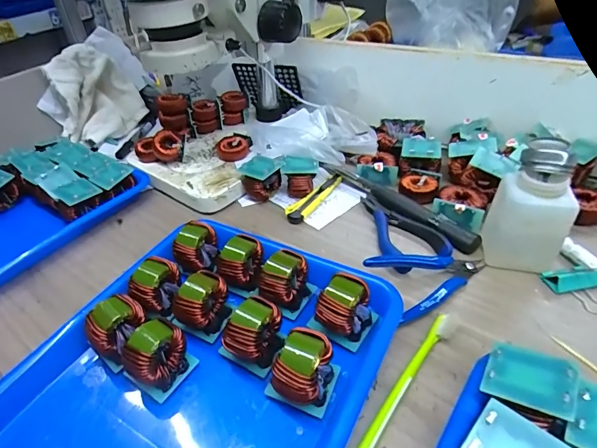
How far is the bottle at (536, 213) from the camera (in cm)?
36.0
